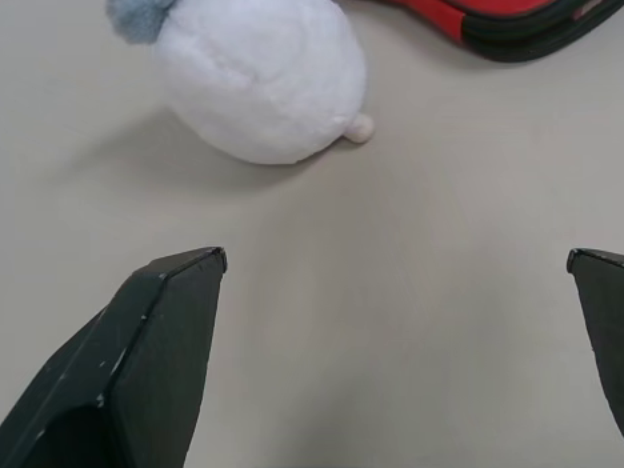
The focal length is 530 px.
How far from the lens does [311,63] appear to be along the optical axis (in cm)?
18.7

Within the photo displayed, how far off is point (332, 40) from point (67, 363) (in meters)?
0.157

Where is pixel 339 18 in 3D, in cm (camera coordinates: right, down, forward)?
(1.0, -8.3, 19.9)

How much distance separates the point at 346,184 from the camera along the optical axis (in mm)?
210

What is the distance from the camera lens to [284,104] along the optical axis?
0.615 feet

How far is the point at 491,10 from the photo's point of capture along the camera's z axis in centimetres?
21.5

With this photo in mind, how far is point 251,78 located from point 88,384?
0.138 metres

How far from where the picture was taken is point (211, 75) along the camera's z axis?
180mm

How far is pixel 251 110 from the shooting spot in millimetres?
187

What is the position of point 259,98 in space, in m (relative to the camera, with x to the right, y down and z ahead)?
(-0.018, -0.048, 0.184)

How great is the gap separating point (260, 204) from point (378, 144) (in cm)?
5.4

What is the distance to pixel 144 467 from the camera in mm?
67

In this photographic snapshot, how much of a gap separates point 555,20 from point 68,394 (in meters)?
0.226

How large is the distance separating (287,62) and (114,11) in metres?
0.060

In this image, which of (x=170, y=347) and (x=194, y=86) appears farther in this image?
(x=194, y=86)

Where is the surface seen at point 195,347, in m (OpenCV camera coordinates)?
(-0.019, 0.018, 0.087)

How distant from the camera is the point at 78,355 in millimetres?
65

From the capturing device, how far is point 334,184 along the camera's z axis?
8.32 inches

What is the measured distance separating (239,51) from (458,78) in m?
0.101
